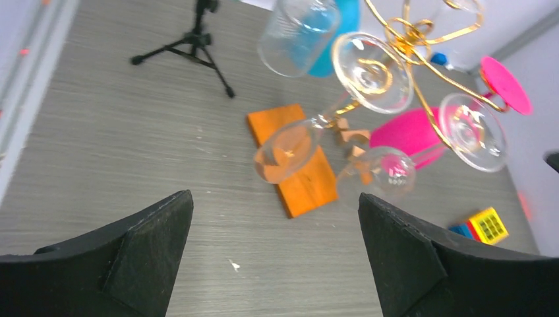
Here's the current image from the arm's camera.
The distance between the camera and point (297, 197) comes out to 0.510 m.
The distance between the camera and point (294, 92) comes out to 0.631 m.
The distance between the camera and point (105, 39) comes out to 0.519 m.
The distance between the camera and point (14, 130) comes out to 0.414 m.
The distance between the camera and point (337, 291) comes out to 0.488 m.
The distance between the camera and point (45, 158) comes out to 0.411 m.
Measured from the camera, point (87, 98) is 0.466 m away.
Point (105, 39) and point (337, 291) are 0.615 m apart.
